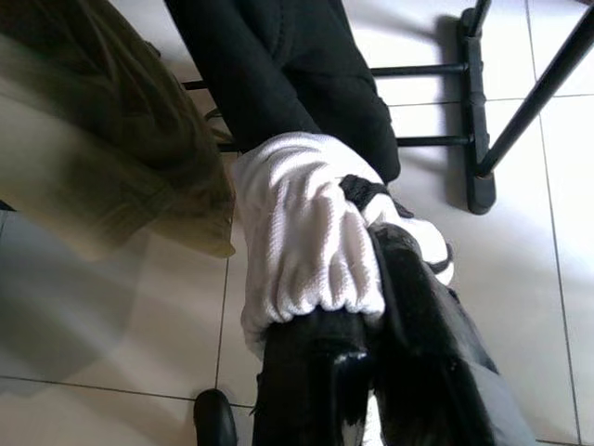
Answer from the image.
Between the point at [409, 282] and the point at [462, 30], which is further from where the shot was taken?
the point at [462, 30]

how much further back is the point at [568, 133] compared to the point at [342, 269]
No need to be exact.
60 cm

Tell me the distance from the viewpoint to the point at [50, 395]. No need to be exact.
76 cm

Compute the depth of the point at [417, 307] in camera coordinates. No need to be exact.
6 cm

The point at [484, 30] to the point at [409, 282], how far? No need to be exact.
84 cm

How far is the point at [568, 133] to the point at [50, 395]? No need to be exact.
112 cm

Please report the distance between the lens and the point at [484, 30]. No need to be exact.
73 cm

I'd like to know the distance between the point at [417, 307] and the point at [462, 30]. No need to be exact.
82 cm

